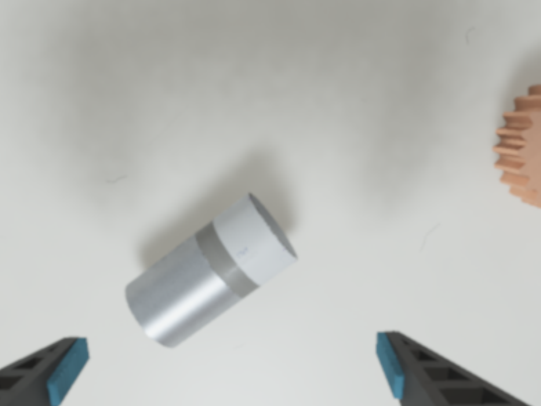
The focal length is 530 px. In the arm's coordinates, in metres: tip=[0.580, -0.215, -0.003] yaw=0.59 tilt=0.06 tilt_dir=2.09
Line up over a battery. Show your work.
Battery: pixel (209, 272)
Spot straight below the gripper: (240, 290)
Error right in the image ≈ -0.008 m
Error up in the image ≈ 0.015 m
Image right, in the arm's axes = (cos(yaw), sin(yaw)) = (cos(0.59), sin(0.59)) = (0.831, 0.556)
Image up, in the arm's axes = (-sin(yaw), cos(yaw)) = (-0.556, 0.831)
Move = error right * image right + error up * image up = -0.008 * (0.831, 0.556) + 0.015 * (-0.556, 0.831) = (-0.015, 0.008) m
Target = tip + move = (0.580, -0.215) + (-0.015, 0.008) = (0.565, -0.207) m
Distance to move = sqrt((-0.015)^2 + 0.008^2) = 0.017 m
Already lined up (within 0.02 m)? 0.017 < 0.02, so yes
